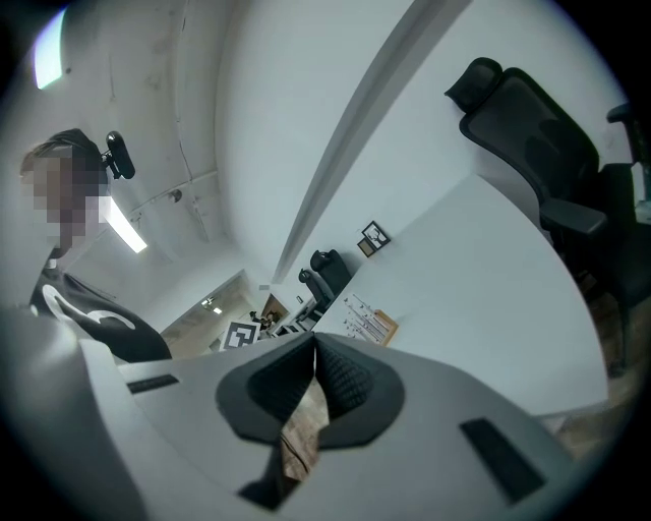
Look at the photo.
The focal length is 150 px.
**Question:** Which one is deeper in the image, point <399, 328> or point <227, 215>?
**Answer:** Point <227, 215> is further away.

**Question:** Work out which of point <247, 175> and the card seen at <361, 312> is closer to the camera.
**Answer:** Looks like the card seen at <361, 312>.

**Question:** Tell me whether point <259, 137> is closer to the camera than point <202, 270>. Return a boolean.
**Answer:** true

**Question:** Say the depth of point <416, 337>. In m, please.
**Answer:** Around 0.24 m.

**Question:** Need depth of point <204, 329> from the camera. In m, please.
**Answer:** About 4.48 m from the camera.

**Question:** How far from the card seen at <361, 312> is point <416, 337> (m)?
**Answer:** Best guess: 0.12 m.

